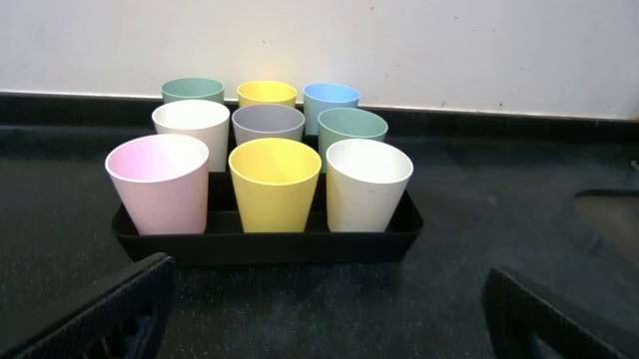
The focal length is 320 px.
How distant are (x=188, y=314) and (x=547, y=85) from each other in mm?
594

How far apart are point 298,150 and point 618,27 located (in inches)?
21.04

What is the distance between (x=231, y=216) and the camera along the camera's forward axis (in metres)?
0.337

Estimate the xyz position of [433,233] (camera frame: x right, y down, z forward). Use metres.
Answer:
(0.127, 0.056, 0.338)

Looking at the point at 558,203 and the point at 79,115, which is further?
the point at 79,115

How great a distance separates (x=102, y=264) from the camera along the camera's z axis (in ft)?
0.894

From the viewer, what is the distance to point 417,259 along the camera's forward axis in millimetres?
306

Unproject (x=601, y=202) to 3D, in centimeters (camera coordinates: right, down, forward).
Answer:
(37.6, 2.9, 41.7)

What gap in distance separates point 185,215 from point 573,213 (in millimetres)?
440

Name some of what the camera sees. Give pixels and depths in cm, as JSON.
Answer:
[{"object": "pale wall", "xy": [400, 40], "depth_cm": 44.2}, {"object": "pink cup", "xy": [160, 183], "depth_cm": 23.3}]

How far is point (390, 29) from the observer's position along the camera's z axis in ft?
1.416

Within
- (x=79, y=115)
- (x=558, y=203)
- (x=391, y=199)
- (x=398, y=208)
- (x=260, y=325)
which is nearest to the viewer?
(x=260, y=325)

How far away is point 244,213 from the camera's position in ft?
0.911

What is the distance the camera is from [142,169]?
0.908 ft

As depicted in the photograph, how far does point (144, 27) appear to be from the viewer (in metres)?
0.408

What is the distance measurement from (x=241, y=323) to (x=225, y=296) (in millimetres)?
28

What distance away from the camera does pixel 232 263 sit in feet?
0.922

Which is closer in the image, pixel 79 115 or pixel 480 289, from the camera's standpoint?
pixel 480 289
